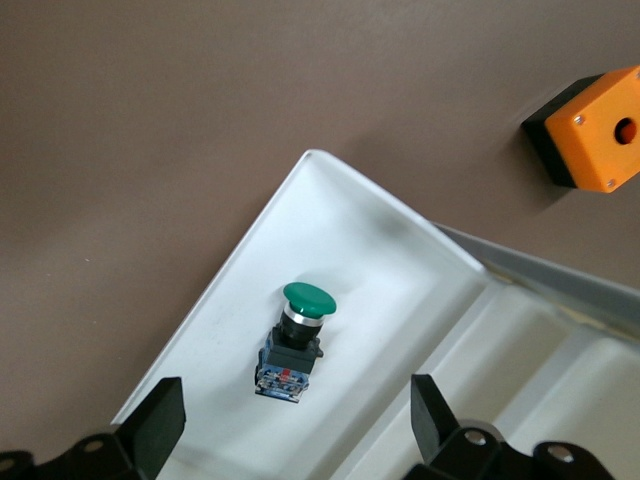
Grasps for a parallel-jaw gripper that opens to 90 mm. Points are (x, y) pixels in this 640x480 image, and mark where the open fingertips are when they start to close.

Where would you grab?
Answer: [[255, 324], [332, 345]]

